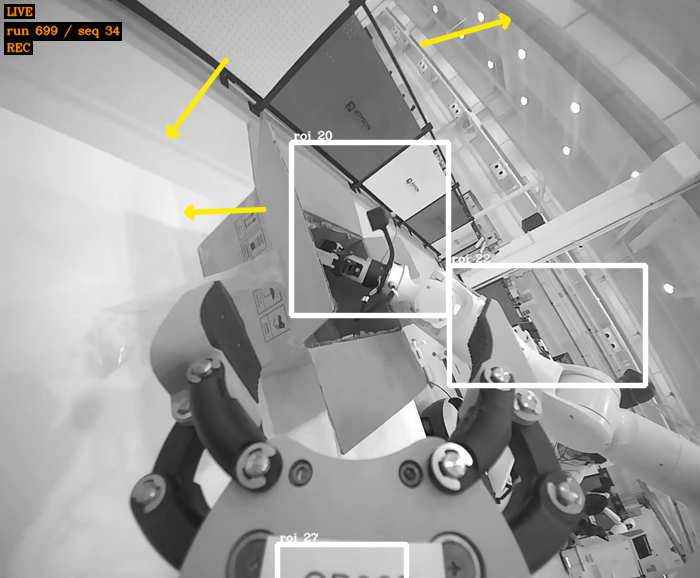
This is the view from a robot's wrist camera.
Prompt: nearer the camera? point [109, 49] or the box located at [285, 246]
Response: Should be the box located at [285, 246].

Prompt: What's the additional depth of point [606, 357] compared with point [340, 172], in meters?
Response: My estimate is 4.47 m.

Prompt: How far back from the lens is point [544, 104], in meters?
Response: Estimated at 7.32 m.

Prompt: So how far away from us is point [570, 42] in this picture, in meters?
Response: Its depth is about 5.67 m.

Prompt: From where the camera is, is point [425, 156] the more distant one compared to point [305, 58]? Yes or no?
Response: yes

